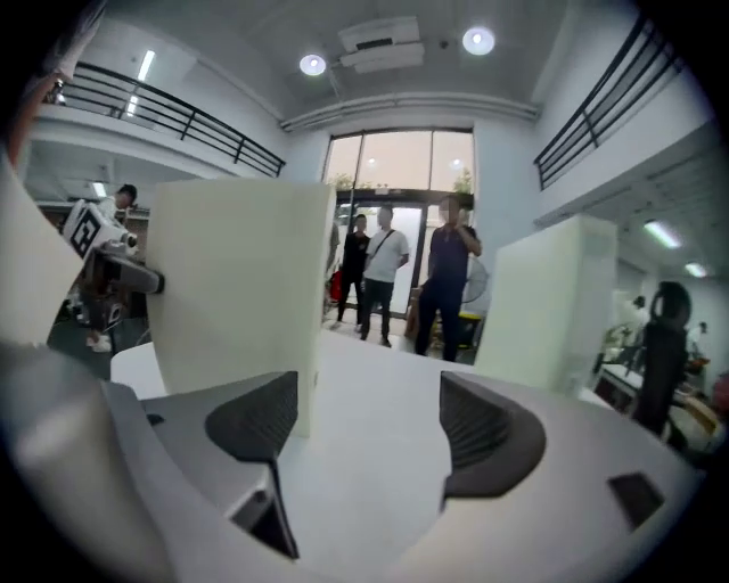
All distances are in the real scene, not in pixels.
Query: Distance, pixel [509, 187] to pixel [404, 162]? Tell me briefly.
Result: Between pixel [509, 187] and pixel [404, 162], the distance is 2.18 m.
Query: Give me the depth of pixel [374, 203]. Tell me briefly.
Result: The range from the camera to pixel [374, 203] is 3.45 m.
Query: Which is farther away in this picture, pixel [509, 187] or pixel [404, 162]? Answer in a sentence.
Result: Seen from the camera, of pixel [509, 187] and pixel [404, 162] the further one is pixel [404, 162].
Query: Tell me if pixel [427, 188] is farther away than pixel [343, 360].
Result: Yes
